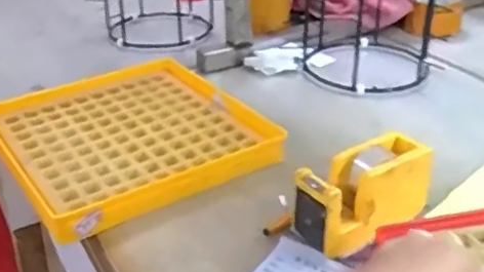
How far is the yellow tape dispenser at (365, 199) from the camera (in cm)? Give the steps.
Endpoints: (293, 224), (432, 167)
Real size ≈ 13.7 cm
Size in pixels = √((432 − 293)² + (224 − 167)²) = 150 px
Focal length ≈ 610 px
Depth = focal length × real size / size in pixels = 610 × 13.7 / 150 = 55.7 cm
